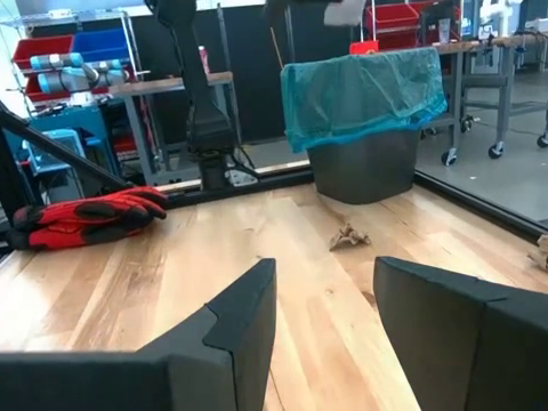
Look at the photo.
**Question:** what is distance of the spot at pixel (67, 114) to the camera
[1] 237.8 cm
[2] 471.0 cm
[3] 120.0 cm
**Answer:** 1

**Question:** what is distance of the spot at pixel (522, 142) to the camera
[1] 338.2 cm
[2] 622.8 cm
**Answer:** 1

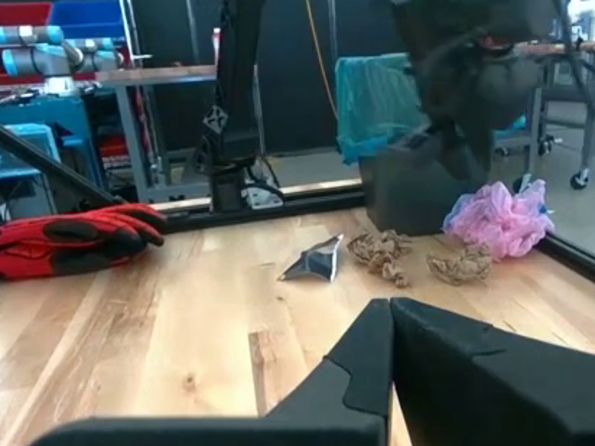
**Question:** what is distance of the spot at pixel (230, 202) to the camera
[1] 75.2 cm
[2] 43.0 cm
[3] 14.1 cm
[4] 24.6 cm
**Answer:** 1

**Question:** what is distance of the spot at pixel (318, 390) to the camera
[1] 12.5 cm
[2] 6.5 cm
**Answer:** 2

